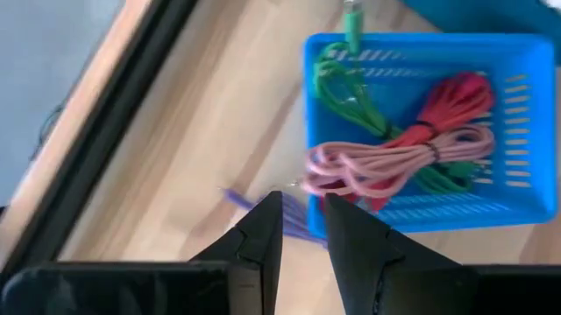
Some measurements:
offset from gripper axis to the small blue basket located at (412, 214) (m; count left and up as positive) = -0.070, -0.036
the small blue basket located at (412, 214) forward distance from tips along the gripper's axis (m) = 0.057
